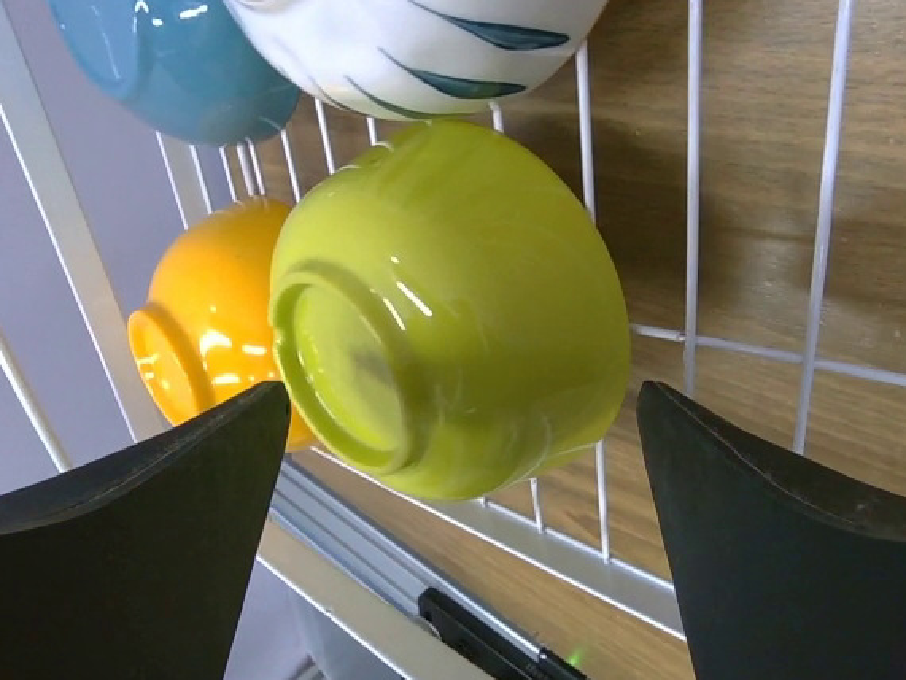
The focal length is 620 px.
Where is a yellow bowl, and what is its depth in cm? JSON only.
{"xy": [449, 320], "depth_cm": 13.8}
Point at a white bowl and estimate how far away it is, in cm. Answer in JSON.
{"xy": [396, 26], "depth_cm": 11.4}
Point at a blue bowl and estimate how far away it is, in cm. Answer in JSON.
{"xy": [150, 30], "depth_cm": 17.8}
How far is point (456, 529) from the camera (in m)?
0.347
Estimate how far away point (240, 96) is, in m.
0.198
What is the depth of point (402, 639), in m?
0.187
